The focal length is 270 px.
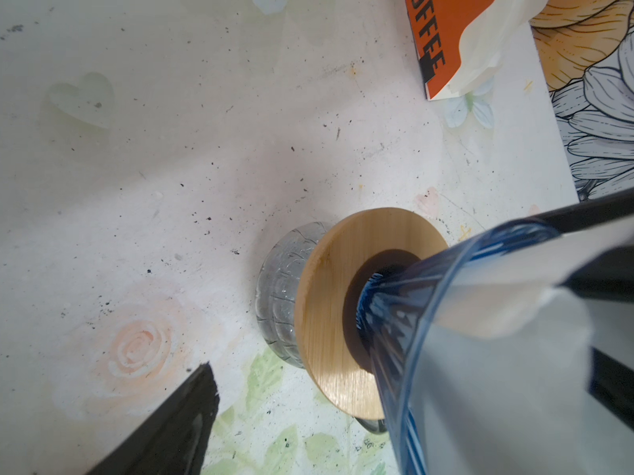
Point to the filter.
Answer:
[499, 296]

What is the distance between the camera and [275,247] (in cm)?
22.4

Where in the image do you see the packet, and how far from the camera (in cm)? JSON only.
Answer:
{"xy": [445, 20], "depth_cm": 23.6}

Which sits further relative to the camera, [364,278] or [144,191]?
[144,191]

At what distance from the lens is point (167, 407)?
75 mm

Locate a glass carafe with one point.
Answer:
(277,296)

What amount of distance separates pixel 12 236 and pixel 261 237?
0.483ft

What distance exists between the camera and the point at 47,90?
168 millimetres

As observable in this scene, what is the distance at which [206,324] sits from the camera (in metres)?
0.206

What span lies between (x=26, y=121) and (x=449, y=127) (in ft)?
1.183

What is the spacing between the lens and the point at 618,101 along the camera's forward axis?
377mm

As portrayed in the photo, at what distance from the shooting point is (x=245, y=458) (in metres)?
0.218

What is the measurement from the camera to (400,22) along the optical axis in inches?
10.66

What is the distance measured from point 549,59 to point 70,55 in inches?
23.98

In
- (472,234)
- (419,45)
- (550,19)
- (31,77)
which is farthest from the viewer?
(550,19)

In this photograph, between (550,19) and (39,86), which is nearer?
(39,86)

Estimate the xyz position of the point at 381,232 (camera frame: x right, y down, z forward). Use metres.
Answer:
(0.033, -0.003, 0.134)

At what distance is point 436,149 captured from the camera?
0.960ft

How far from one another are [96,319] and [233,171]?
0.427 feet

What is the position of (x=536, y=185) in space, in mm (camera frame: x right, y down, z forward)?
(311, -69, 368)
